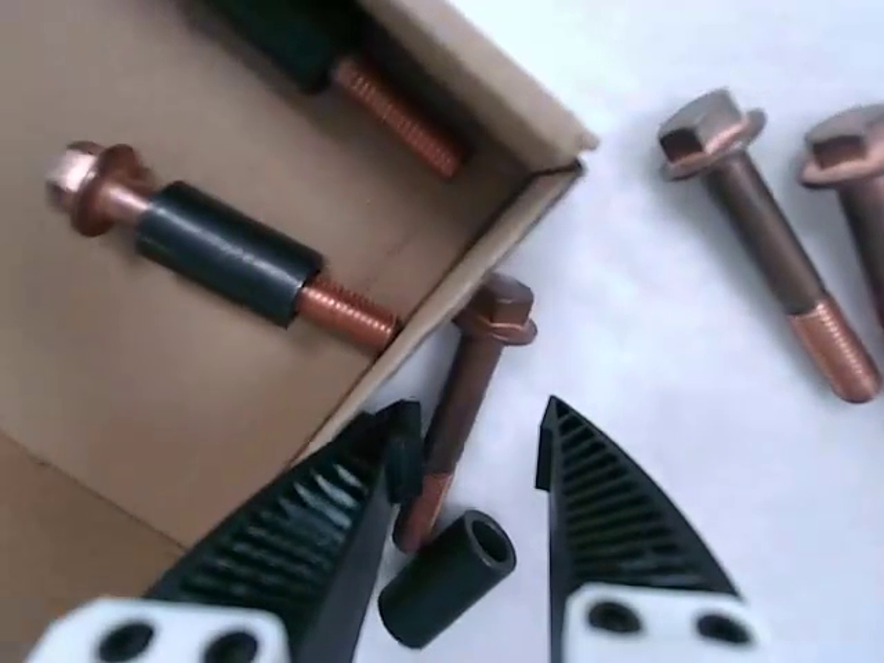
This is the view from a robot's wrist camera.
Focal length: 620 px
I'm curious how wide the loose black sleeve is. I need it in cm.
1.9 cm
Determine the distance from the bare copper bolt at (463, 381) to the cardboard box at (140, 387). I need it in cm.
8.8 cm
